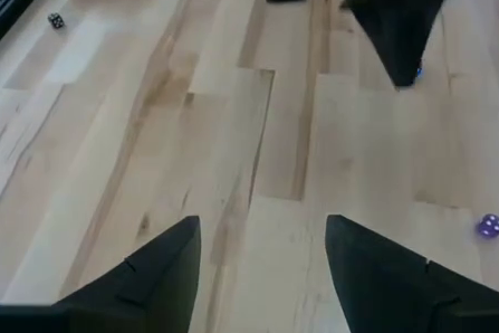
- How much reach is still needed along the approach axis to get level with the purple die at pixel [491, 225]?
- Approx. 138 millimetres
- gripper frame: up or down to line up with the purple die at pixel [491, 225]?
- Down
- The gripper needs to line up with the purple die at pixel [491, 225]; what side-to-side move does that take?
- Right by 181 millimetres
